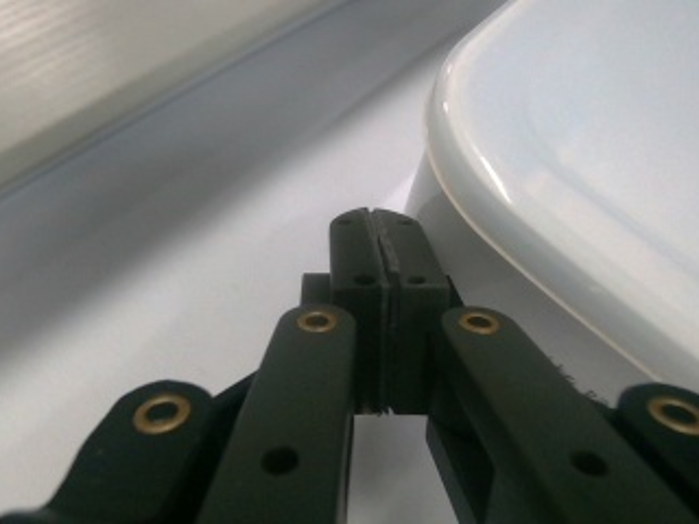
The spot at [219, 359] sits 0.116 m from the camera.
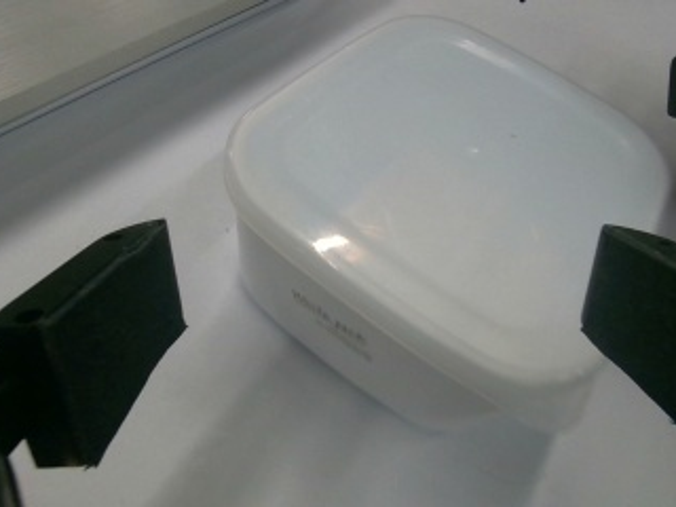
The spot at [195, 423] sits 0.142 m from the camera.
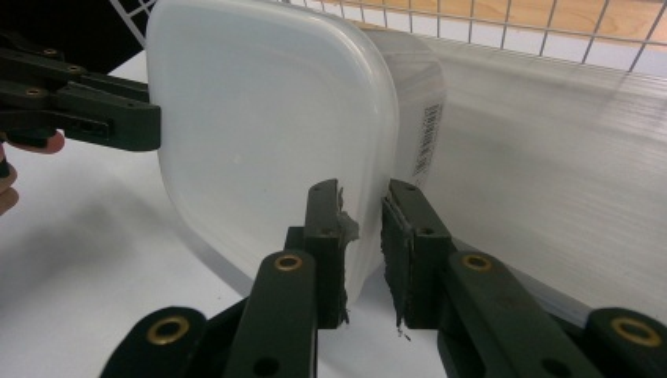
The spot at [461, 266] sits 0.069 m from the camera.
